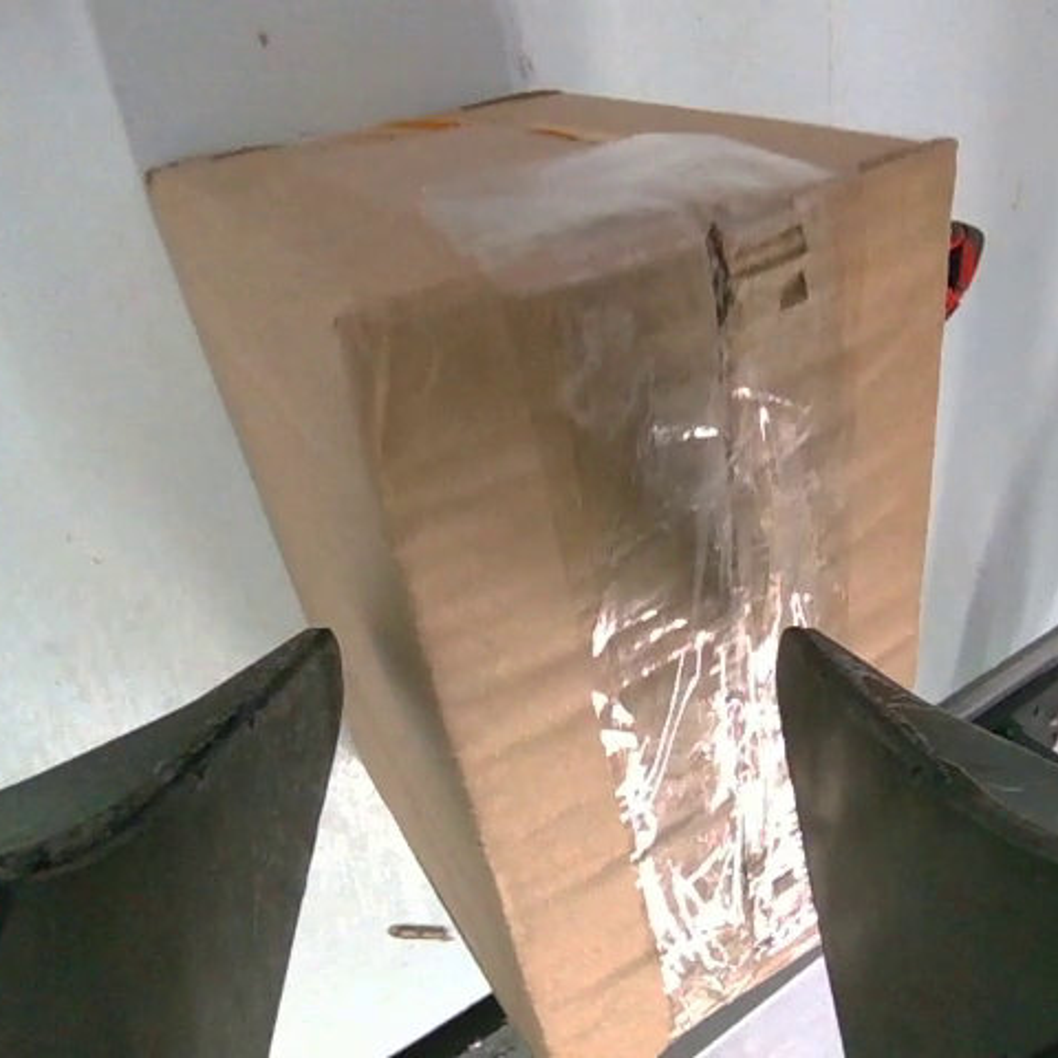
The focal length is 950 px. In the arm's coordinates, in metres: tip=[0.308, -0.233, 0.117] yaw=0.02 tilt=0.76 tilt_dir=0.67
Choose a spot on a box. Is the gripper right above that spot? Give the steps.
Box: pixel (569, 307)
Spot straight below the gripper: (557, 643)
Gap right in the picture ~ -0.007 m
Gap up in the picture ~ 0.056 m
Picture right, in the arm's axes = (cos(yaw), sin(yaw)) = (cos(0.02), sin(0.02)) = (1.000, 0.020)
Picture up, in the arm's axes = (-sin(yaw), cos(yaw)) = (-0.020, 1.000)
Move = gap right * picture right + gap up * picture up = -0.007 * (1.000, 0.020) + 0.056 * (-0.020, 1.000) = (-0.008, 0.056) m
Target = tip + move = (0.308, -0.233) + (-0.008, 0.056) = (0.300, -0.177) m
Distance to move = sqrt((-0.008)**2 + 0.056**2) = 0.057 m
Lined up (within 0.02 m)? 0.057 >= 0.02, so no
